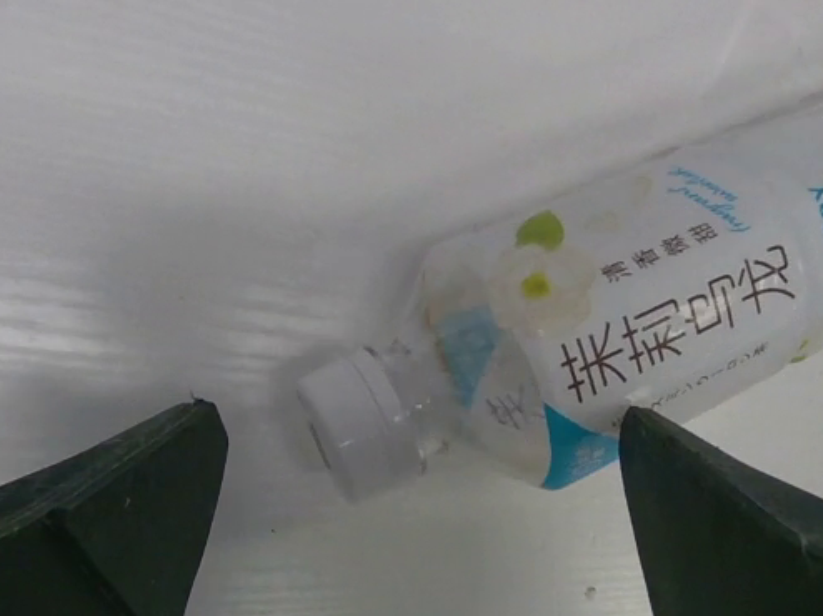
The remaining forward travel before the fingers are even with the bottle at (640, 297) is 0.019 metres.
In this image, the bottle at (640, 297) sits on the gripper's right.
